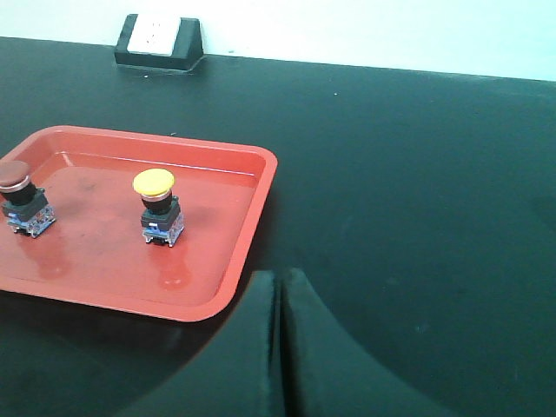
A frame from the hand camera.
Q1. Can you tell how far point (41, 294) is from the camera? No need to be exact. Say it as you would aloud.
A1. thirty-seven centimetres

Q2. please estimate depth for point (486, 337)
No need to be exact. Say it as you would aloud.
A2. thirty-seven centimetres

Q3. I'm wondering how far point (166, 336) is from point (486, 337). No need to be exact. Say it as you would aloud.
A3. twenty-eight centimetres

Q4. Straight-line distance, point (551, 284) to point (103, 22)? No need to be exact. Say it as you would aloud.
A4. eighty-nine centimetres

